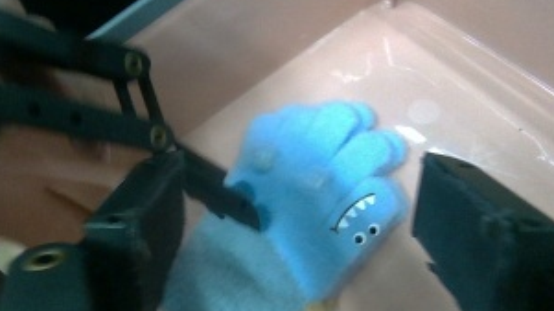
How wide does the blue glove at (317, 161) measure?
About 8.1 centimetres
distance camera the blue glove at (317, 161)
About 19.4 centimetres
